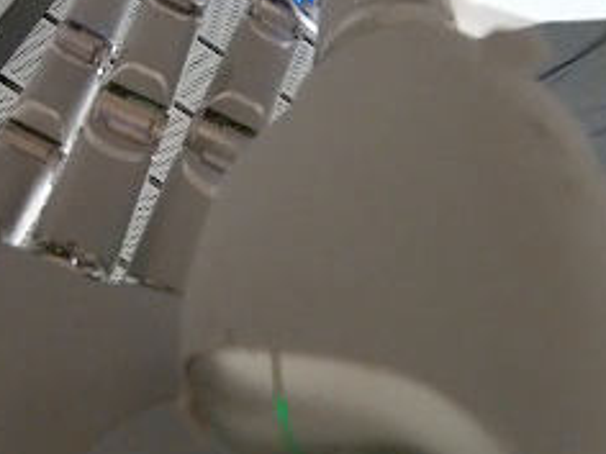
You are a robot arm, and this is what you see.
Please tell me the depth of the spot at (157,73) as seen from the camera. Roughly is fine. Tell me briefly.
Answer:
From the lens, the spot at (157,73) is about 129 mm away.
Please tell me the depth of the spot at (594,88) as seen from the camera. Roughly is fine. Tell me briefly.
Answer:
From the lens, the spot at (594,88) is about 732 mm away.
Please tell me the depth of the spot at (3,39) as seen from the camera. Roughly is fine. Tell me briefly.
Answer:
From the lens, the spot at (3,39) is about 1233 mm away.
